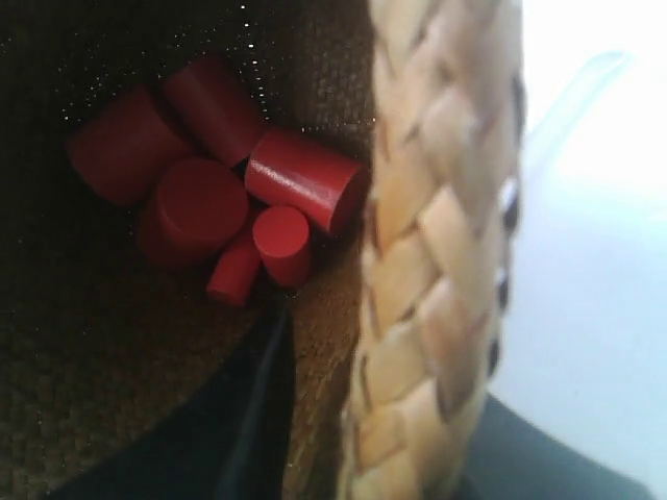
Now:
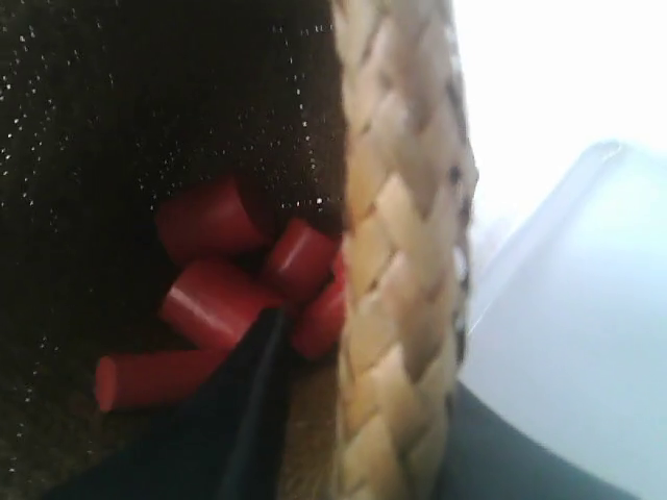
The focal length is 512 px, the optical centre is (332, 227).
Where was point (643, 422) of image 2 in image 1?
[605, 369]
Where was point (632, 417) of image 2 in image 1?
[594, 364]
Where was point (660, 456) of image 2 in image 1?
[619, 402]
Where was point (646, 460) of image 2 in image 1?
[605, 406]
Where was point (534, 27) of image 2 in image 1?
out of view
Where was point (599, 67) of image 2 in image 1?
out of view
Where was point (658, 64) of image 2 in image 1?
out of view
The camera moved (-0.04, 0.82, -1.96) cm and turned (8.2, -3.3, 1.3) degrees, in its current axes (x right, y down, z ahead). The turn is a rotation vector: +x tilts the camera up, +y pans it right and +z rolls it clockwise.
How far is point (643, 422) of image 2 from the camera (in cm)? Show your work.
Match in image 1: (605, 369)
Lens distortion: small
Corrected for the turn = (605, 369) rotated by (-8.2, 3.3, -1.3) degrees = (664, 451)
Shift in y = 451 - 422 = 29 px
Pixels from centre = 451 - 227 = 224 px
Depth = (focal length × move down - pixels from centre × move ahead) / shift = (512 × 0.82 - 224 × (-1.96)) / 29 = (419.84 - (-439.04)) / 29 = 858.88 / 29 = 29.6 cm
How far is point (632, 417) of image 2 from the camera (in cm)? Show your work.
Match in image 1: (594, 364)
Lens distortion: small
Corrected for the turn = (594, 364) rotated by (-8.2, 3.3, -1.3) degrees = (651, 445)
Shift in y = 445 - 417 = 28 px
Pixels from centre = 445 - 227 = 218 px
Depth = (focal length × move down - pixels from centre × move ahead) / shift = (512 × 0.82 - 218 × (-1.96)) / 28 = (419.84 - (-427.28)) / 28 = 847.12 / 28 = 30.3 cm
